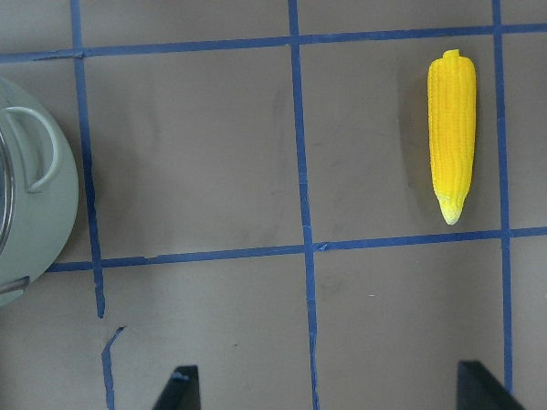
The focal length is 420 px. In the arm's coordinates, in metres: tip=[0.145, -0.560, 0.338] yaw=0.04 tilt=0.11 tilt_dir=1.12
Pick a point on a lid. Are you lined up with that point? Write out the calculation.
Lid: pixel (6, 175)
Where the gripper would land: (292, 268)
Error right in the image: about -0.237 m
Error up in the image: about 0.099 m
Image right, in the arm's axes = (cos(yaw), sin(yaw)) = (cos(0.04), sin(0.04)) = (0.999, 0.040)
Image up, in the arm's axes = (-sin(yaw), cos(yaw)) = (-0.040, 0.999)
Move = error right * image right + error up * image up = -0.237 * (0.999, 0.040) + 0.099 * (-0.040, 0.999) = (-0.241, 0.089) m
Target = tip + move = (0.145, -0.560) + (-0.241, 0.089) = (-0.096, -0.471) m
Distance to move = sqrt((-0.241)^2 + 0.089^2) = 0.257 m
Lined up (within 0.02 m)? 0.257 >= 0.02, so no
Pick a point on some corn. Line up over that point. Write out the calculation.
Corn: pixel (451, 73)
Where the gripper would land: (292, 268)
Error right in the image: about 0.168 m
Error up in the image: about 0.207 m
Image right, in the arm's axes = (cos(yaw), sin(yaw)) = (cos(0.04), sin(0.04)) = (0.999, 0.040)
Image up, in the arm's axes = (-sin(yaw), cos(yaw)) = (-0.040, 0.999)
Move = error right * image right + error up * image up = 0.168 * (0.999, 0.040) + 0.207 * (-0.040, 0.999) = (0.160, 0.214) m
Target = tip + move = (0.145, -0.560) + (0.160, 0.214) = (0.305, -0.346) m
Distance to move = sqrt(0.160^2 + 0.214^2) = 0.267 m
Already lined up (within 0.02 m)? 0.267 >= 0.02, so no
